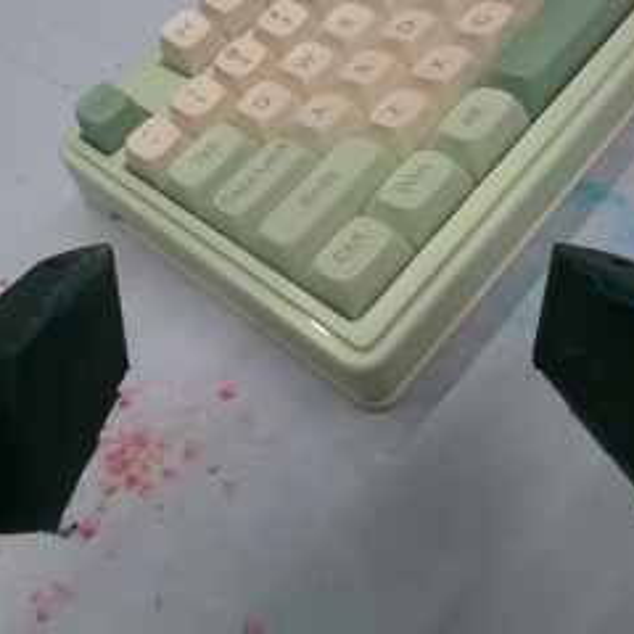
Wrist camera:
Q: Please state where the green space bar is relative to the camera as three numbers (x, y, z) in inches, using axes x right, y down, z forward.
A: (2.5, -2.7, 5.7)
Q: Suppose the camera sits at the origin with axes x right, y down, z forward. Where, in inches, is the ctrl key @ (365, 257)?
A: (0.6, -0.5, 5.1)
